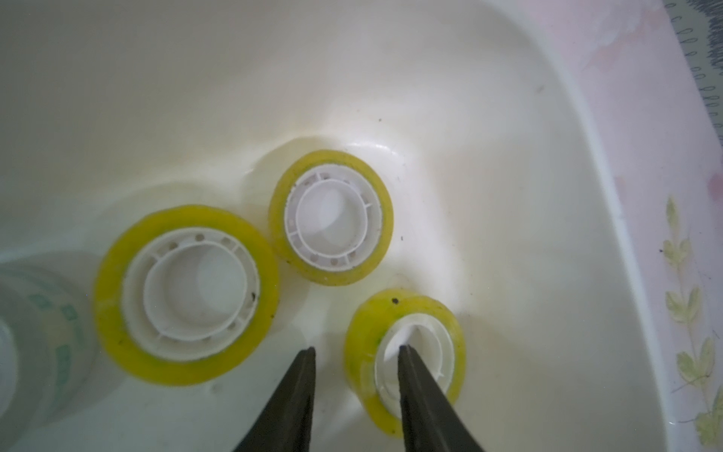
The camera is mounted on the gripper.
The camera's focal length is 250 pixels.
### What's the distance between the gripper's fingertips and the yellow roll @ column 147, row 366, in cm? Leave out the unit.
6.5

